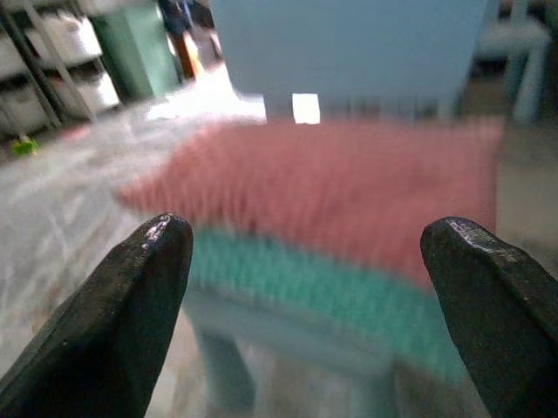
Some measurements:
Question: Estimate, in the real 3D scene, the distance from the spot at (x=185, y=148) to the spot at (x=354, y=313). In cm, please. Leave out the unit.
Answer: 28.5

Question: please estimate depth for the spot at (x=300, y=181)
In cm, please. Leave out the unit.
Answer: 34.4

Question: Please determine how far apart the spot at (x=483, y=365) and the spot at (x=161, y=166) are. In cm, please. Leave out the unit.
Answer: 41.5

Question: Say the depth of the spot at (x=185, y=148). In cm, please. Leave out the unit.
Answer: 45.6

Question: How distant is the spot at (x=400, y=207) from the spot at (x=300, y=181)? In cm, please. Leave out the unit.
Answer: 9.6

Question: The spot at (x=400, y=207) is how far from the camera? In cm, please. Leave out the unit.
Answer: 30.6

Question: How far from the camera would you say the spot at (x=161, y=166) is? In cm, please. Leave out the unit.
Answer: 43.7

